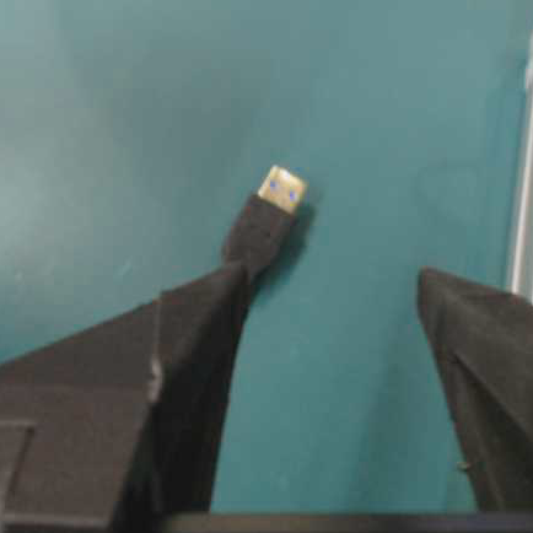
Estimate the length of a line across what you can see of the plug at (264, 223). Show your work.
True size ≈ 1.5 cm
Edge pixels: (241, 211), (288, 236)
Apparent size = sqrt((288 - 241)^2 + (236 - 211)^2) = 53 px
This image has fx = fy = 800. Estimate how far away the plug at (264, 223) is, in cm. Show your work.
Distance from the camera = focal length * true size / apparent size = 800 * 1.5 / 53 = 22.6 cm
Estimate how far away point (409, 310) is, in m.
0.24
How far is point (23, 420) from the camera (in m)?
0.07
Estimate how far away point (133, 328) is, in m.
0.10
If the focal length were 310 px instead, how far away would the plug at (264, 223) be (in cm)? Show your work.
Distance from the camera = focal length * true size / apparent size = 310 * 1.5 / 53 = 8.8 cm
